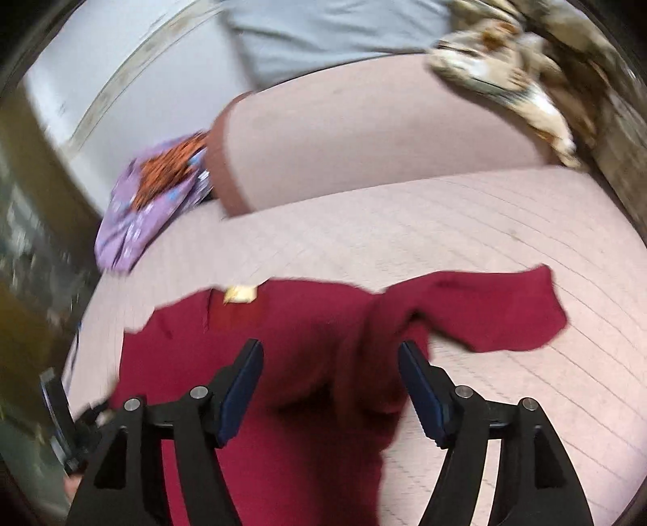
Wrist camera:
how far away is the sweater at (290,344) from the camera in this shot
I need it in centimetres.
It's roughly 23.8 centimetres from the lens.
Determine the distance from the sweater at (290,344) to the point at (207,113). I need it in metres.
About 0.739 metres.
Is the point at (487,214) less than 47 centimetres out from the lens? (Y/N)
Y
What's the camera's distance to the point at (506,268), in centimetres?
Somewhere near 22.3 centimetres.
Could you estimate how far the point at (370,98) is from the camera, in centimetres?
Close to 32.9 centimetres.
